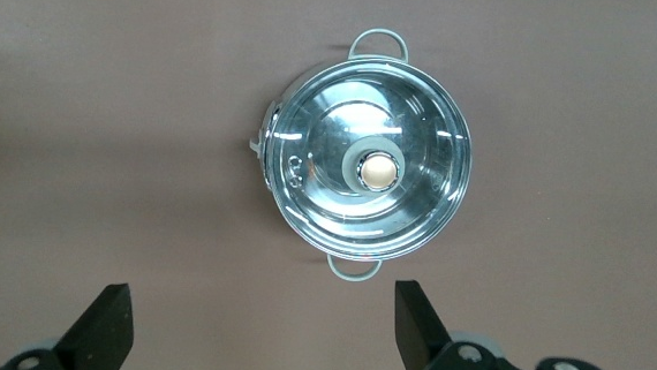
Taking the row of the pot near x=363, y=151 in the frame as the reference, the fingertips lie below it.
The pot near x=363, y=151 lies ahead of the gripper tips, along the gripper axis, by 0.323 meters.
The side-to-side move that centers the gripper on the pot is 0.090 meters to the right.
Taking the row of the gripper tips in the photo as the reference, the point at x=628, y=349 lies below it.
